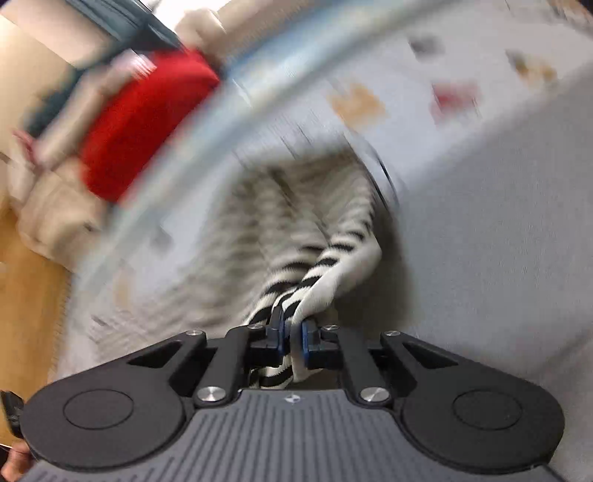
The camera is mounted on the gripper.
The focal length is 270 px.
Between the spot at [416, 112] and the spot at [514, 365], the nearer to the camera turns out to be the spot at [514, 365].
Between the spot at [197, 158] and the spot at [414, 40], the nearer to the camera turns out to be the spot at [414, 40].
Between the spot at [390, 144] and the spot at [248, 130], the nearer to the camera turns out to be the spot at [390, 144].
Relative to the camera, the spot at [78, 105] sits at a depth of 0.653 metres.
